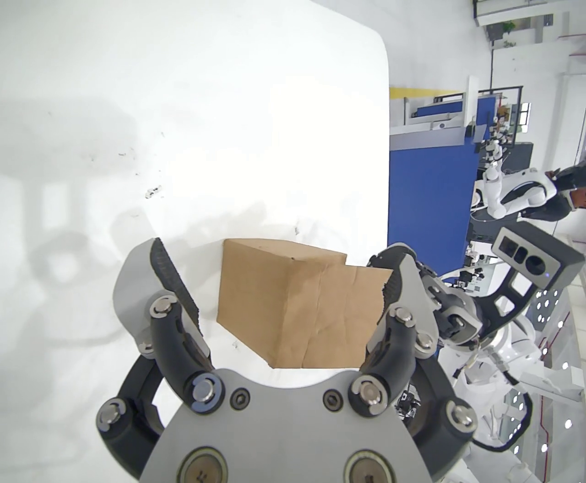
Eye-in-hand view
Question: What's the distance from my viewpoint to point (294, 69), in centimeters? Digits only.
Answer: 21.7

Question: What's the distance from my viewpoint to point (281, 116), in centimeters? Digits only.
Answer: 21.7

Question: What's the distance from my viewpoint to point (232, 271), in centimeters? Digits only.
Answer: 18.4

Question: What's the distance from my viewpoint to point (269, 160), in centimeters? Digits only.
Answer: 21.6

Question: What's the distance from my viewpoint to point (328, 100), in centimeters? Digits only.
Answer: 26.5

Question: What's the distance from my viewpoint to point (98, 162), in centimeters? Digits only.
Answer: 12.3

